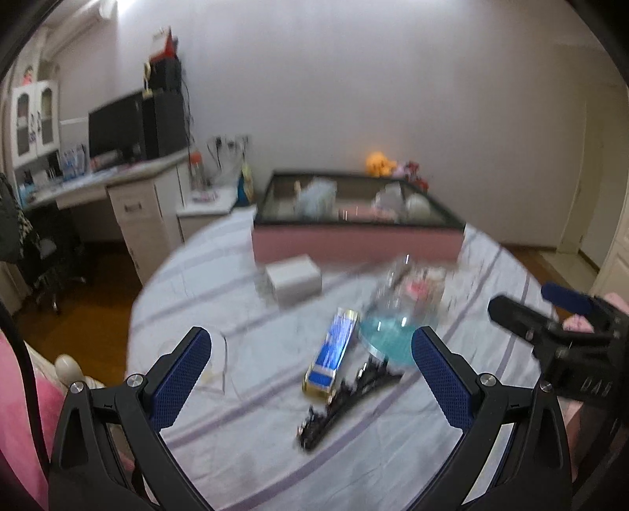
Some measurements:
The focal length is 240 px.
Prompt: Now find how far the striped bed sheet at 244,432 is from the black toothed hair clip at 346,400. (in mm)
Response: Close to 70 millimetres.

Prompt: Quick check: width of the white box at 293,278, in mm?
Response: 51 millimetres

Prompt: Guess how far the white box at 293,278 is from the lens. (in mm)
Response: I'd estimate 228 millimetres.

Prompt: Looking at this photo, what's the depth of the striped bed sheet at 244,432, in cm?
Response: I'd say 11.9 centimetres.

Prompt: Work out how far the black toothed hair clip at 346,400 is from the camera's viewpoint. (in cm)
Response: Estimated at 13.9 centimetres.

